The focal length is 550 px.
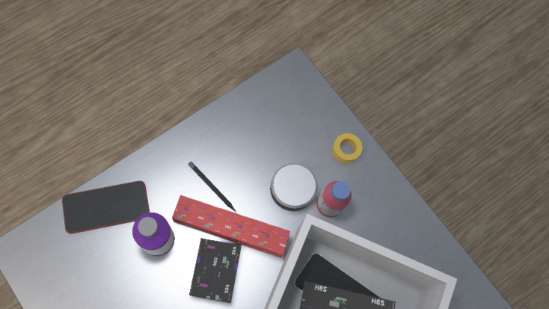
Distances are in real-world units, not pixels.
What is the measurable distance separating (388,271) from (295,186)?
223mm

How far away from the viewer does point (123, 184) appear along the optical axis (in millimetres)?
999

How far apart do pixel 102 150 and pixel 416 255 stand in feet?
3.92

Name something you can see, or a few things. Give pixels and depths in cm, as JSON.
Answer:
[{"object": "bottle", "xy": [333, 199], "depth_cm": 93.2}, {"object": "box", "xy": [230, 226], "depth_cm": 95.7}, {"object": "pen", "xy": [211, 185], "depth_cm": 101.0}]

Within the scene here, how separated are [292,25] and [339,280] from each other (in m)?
1.27

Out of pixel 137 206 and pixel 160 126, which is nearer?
pixel 137 206

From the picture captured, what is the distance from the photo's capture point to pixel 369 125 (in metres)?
1.94

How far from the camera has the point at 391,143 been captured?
6.307 ft

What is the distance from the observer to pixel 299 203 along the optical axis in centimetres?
98.7

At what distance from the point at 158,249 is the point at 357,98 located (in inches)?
47.95

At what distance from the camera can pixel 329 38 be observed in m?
2.03

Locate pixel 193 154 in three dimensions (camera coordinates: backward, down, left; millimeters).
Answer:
(-1035, 0, 154)

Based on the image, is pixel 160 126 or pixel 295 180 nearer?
pixel 295 180

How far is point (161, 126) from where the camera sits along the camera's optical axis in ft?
6.15

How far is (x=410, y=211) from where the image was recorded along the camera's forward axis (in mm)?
1034

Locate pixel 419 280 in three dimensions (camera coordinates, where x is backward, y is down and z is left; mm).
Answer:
(-945, 217, -248)

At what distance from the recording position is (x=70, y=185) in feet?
5.87
